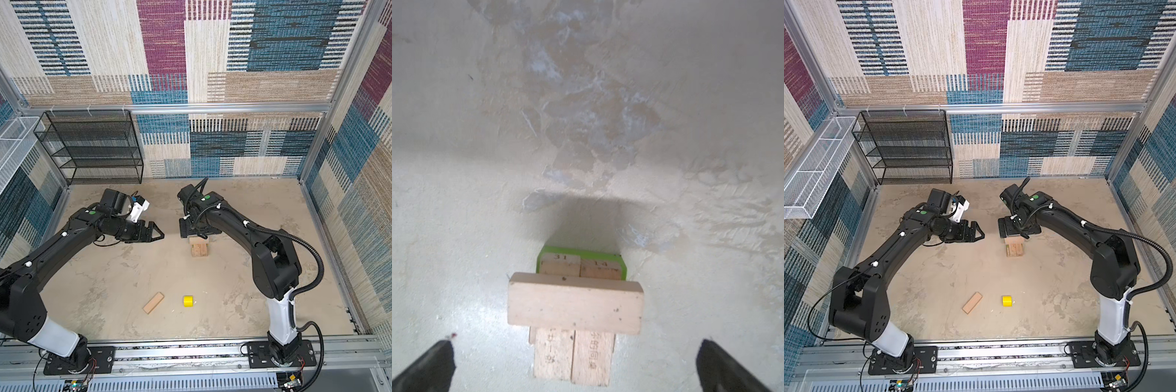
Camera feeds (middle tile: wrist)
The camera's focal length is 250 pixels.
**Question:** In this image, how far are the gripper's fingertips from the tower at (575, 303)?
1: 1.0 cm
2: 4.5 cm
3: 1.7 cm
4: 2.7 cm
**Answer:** 2: 4.5 cm

